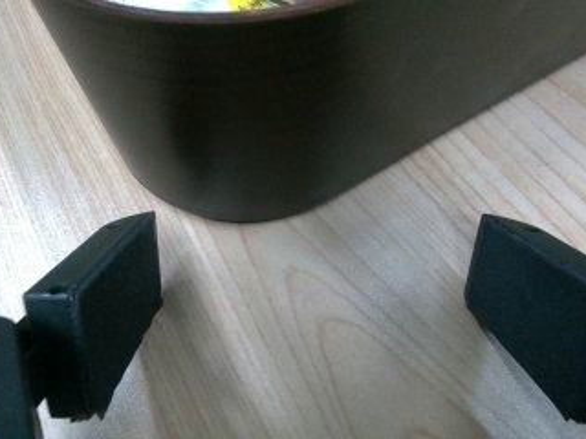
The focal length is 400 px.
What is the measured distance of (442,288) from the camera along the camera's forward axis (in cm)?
10.4

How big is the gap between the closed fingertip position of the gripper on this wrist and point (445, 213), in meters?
0.04

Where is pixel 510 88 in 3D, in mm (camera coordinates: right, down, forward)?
(69, -42, 129)

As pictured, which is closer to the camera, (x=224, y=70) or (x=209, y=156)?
(x=224, y=70)

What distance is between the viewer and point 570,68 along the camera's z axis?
0.14m

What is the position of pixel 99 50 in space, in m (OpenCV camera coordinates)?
(-0.032, -0.028, 0.063)

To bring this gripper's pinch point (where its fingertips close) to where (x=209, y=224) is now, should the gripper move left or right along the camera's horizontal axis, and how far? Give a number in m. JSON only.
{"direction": "left", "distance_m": 0.027}

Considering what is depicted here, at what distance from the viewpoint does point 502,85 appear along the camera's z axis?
12.2 centimetres

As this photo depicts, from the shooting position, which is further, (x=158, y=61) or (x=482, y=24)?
(x=482, y=24)

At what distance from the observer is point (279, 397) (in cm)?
9.1

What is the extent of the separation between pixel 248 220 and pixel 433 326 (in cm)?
5.4

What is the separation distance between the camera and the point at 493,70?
109mm

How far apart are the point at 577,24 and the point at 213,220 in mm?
119

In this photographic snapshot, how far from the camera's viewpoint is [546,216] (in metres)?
0.12

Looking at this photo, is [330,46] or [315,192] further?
[315,192]

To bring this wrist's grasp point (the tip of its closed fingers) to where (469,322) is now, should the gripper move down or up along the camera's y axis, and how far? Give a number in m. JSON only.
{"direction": "down", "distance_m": 0.019}

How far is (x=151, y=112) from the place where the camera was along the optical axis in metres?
0.07

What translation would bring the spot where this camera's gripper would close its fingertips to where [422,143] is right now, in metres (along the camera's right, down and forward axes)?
(0.036, -0.029, 0.010)

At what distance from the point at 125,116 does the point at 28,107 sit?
0.08 m

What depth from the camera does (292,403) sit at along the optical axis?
3.56 inches

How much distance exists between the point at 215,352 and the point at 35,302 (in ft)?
0.16

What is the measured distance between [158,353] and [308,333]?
0.04m

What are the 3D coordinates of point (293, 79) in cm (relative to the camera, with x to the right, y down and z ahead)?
(0.0, -2.3, 6.6)

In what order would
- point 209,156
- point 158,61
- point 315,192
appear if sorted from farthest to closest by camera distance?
1. point 315,192
2. point 209,156
3. point 158,61

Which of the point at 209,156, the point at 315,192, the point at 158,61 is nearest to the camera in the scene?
the point at 158,61

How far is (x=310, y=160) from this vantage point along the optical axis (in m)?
0.09

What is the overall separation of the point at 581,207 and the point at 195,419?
119 mm
